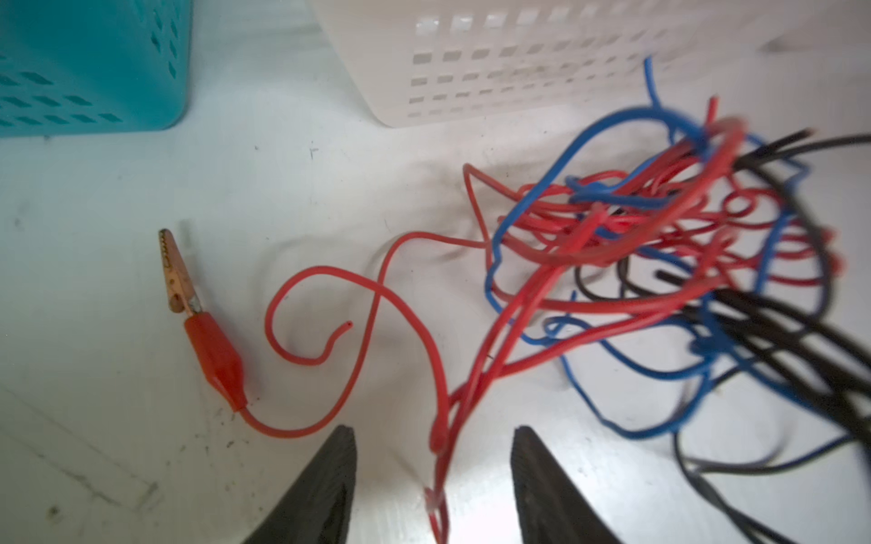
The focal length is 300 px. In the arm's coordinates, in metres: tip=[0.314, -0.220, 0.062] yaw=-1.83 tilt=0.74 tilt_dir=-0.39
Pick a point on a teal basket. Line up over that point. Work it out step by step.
Teal basket: pixel (92, 57)
Spot straight below the gripper: (432, 447)
Error right in the image ≈ -0.120 m
Error up in the image ≈ 0.121 m
Image right, in the arm's axes = (cos(yaw), sin(yaw)) = (cos(-1.83), sin(-1.83)) = (-0.256, -0.967)
Image up, in the arm's axes = (-sin(yaw), cos(yaw)) = (0.967, -0.256)
Move = error right × image right + error up × image up = -0.120 × (-0.256, -0.967) + 0.121 × (0.967, -0.256) = (0.148, 0.085) m
New position = tip + move = (0.314, -0.220) + (0.148, 0.085) = (0.462, -0.135) m
Distance to move = √(0.148² + 0.085²) = 0.171 m
Lined up to begin with (within 0.02 m)? 0.171 ≥ 0.02, so no
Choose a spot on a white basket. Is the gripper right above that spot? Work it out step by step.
White basket: pixel (440, 59)
Spot straight below the gripper: (432, 447)
Error right in the image ≈ 0.000 m
Error up in the image ≈ 0.119 m
Image right, in the arm's axes = (cos(yaw), sin(yaw)) = (cos(-1.83), sin(-1.83)) = (-0.256, -0.967)
Image up, in the arm's axes = (-sin(yaw), cos(yaw)) = (0.967, -0.256)
Move = error right × image right + error up × image up = 0.000 × (-0.256, -0.967) + 0.119 × (0.967, -0.256) = (0.115, -0.030) m
New position = tip + move = (0.314, -0.220) + (0.115, -0.030) = (0.429, -0.250) m
Distance to move = √(0.115² + (-0.030)²) = 0.119 m
Lined up (within 0.02 m)? 0.119 ≥ 0.02, so no
